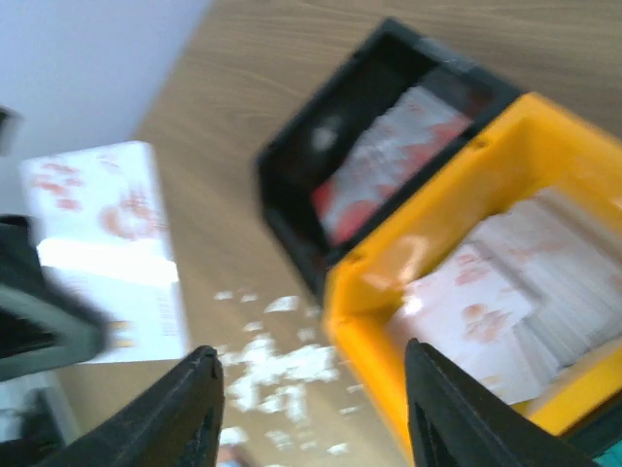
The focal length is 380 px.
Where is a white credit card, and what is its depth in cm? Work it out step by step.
Location: (95, 203)
Endpoints: (84, 150), (126, 361)
Span in the image = √((126 − 84)² + (361 − 150)²) = 215 px
Actual span ≈ 8.5 cm
Depth = focal length × actual span / span in the image = 380 × 8.5 / 215 = 15.0 cm
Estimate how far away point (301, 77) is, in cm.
41.1
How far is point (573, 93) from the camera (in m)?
0.254
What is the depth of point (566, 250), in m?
0.215
